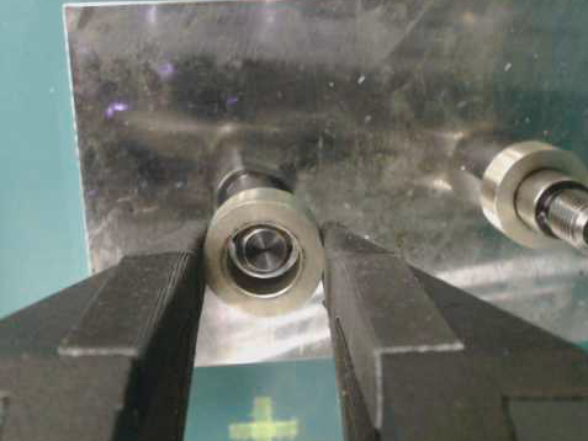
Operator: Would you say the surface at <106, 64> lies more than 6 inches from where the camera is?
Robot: yep
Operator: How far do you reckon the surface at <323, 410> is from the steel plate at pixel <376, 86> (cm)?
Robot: That's roughly 11.0 centimeters.
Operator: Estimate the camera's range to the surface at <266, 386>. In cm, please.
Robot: Estimated at 25.6 centimeters.
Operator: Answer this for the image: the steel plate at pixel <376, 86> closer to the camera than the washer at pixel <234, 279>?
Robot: nope
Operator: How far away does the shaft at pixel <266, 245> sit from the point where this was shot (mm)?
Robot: I'd estimate 156 millimeters.
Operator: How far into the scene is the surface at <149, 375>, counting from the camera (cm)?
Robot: Its depth is about 10.5 centimeters.
